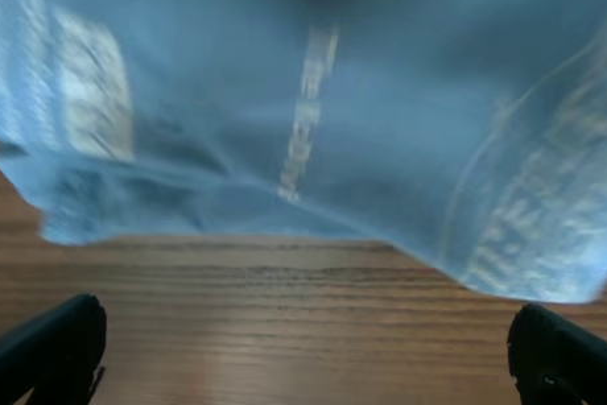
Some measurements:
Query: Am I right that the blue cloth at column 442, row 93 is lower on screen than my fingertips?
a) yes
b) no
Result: b) no
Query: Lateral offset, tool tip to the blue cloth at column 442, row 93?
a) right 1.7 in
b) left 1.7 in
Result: a) right 1.7 in
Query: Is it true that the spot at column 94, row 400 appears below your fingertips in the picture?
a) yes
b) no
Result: a) yes
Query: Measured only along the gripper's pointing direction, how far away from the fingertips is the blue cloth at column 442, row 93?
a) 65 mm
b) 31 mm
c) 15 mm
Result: a) 65 mm
